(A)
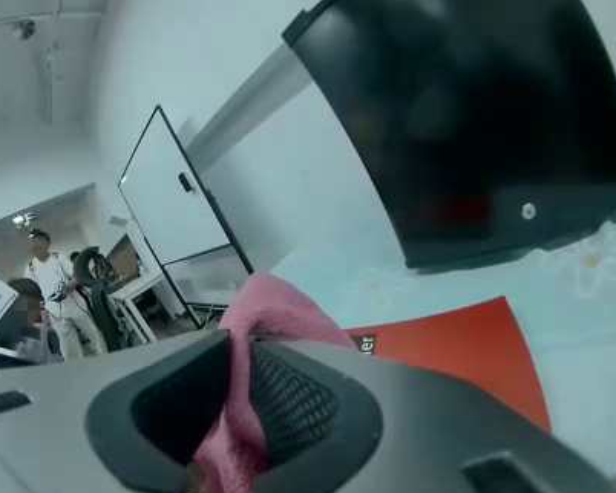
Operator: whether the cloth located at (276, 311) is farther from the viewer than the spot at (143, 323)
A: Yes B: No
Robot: B
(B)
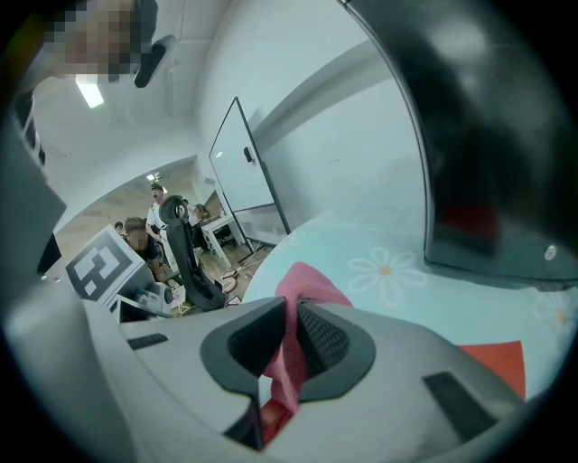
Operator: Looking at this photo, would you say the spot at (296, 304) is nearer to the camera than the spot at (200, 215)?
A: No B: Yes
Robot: B
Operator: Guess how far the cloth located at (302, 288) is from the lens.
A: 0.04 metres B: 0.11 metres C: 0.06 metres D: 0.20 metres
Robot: B
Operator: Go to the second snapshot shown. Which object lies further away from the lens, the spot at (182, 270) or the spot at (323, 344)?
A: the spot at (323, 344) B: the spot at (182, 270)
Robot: B
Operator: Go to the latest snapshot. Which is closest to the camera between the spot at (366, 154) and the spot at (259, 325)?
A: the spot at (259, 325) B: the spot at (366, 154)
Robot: A
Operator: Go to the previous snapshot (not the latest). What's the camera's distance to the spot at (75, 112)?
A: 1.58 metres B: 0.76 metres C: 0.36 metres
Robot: A
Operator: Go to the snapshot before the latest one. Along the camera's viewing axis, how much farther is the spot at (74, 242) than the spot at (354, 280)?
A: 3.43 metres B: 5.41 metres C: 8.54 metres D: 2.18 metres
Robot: D
